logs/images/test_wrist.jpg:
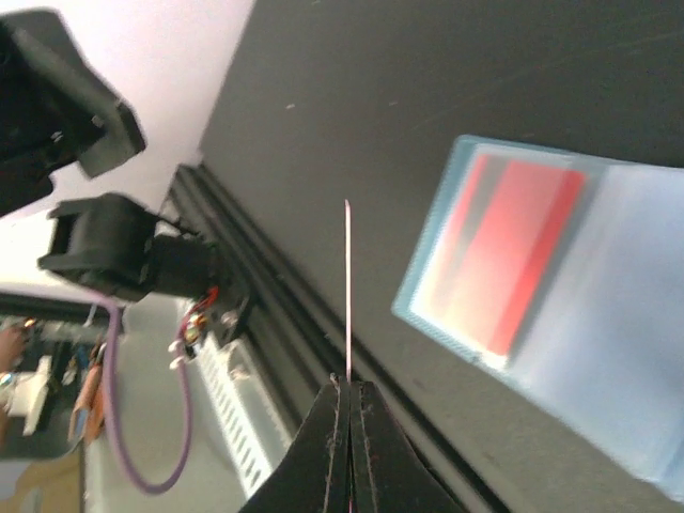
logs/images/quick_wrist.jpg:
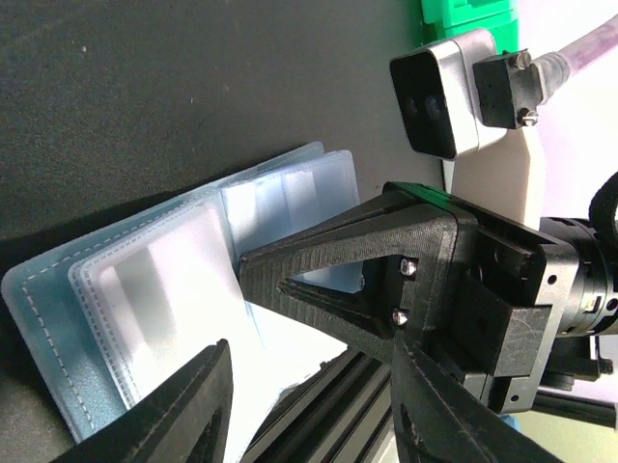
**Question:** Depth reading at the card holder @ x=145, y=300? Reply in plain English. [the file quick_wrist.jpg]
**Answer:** Estimated at 10.8 centimetres.

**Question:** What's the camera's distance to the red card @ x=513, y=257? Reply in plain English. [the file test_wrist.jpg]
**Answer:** The depth is 18.4 centimetres.

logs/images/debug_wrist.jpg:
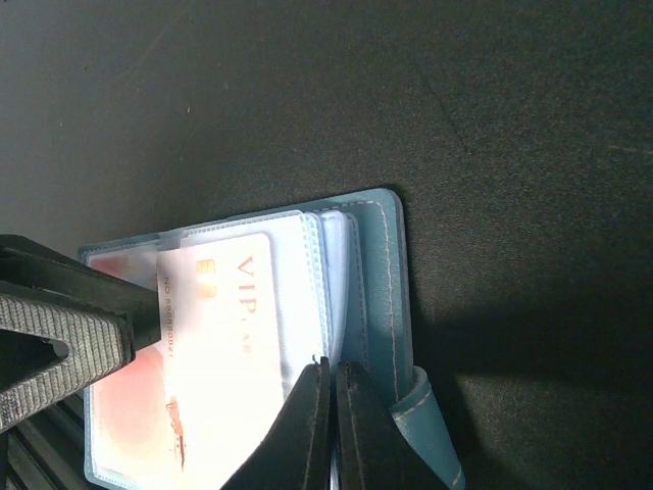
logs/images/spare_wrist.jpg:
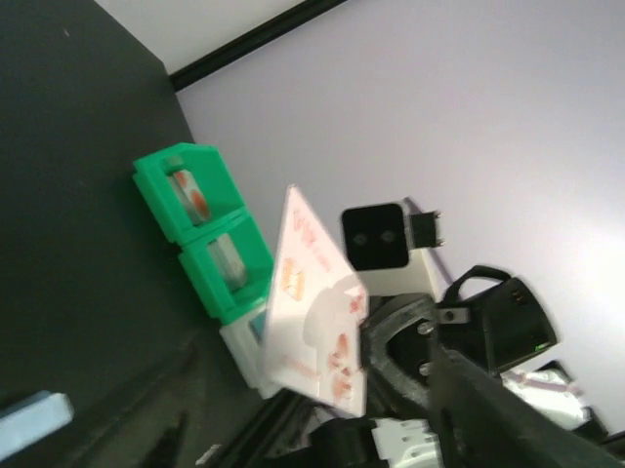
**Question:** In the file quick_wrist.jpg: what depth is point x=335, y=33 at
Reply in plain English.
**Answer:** Point x=335, y=33 sits about 22.9 centimetres away.

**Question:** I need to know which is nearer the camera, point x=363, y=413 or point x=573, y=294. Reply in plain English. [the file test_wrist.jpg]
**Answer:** Point x=363, y=413, it seems.

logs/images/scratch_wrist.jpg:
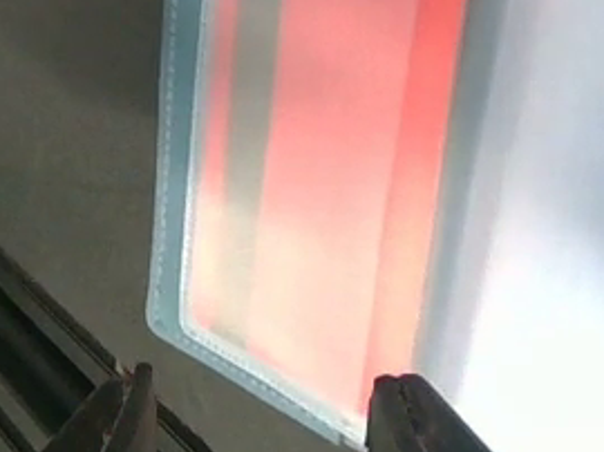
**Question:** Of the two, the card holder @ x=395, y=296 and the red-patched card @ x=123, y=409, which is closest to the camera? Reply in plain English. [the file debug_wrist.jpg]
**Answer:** the card holder

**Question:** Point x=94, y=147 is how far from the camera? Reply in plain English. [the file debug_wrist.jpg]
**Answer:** 18.8 centimetres from the camera.

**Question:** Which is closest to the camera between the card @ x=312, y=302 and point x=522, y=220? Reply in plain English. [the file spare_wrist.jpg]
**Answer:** The card @ x=312, y=302 is closer to the camera.

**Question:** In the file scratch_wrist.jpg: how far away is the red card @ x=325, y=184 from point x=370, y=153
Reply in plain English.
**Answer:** I'd say 1.2 centimetres.

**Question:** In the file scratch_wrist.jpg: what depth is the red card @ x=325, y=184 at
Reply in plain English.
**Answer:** Approximately 15.9 centimetres.

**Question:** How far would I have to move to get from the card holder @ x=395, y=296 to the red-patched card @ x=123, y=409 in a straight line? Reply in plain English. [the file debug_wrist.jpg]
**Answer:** It's about 11.8 centimetres.

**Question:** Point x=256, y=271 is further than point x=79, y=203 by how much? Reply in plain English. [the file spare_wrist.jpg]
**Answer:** Roughly 28.1 centimetres.

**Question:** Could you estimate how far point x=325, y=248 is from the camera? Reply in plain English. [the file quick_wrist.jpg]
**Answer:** It's roughly 13.9 centimetres from the lens.

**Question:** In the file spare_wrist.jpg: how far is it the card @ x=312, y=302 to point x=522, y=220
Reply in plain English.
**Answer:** Just about 73.2 centimetres.

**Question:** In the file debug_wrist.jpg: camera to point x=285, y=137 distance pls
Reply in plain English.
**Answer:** I'd estimate 11.6 centimetres.

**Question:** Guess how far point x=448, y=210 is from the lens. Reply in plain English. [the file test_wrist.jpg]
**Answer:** 21.8 centimetres.

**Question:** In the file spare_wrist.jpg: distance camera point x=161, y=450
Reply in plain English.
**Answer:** It's about 8.0 centimetres away.

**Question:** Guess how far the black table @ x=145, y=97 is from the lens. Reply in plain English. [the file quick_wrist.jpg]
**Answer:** Estimated at 12.1 centimetres.

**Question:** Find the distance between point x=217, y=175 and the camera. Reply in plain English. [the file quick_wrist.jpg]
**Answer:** Its depth is about 14.8 centimetres.

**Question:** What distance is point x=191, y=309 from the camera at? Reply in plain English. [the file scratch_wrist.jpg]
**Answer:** I'd estimate 19.3 centimetres.

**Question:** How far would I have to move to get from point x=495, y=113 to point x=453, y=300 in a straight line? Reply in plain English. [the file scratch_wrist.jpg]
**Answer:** ~3.1 centimetres

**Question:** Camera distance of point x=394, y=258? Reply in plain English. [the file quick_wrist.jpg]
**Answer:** 14.9 centimetres from the camera.

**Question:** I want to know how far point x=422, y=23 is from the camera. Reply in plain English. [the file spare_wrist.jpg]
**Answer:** The depth is 79.1 centimetres.

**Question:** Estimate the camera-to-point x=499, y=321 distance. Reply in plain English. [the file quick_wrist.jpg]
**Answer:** The depth is 12.2 centimetres.

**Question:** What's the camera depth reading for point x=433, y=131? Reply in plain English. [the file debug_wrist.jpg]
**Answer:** Its depth is about 8.9 centimetres.

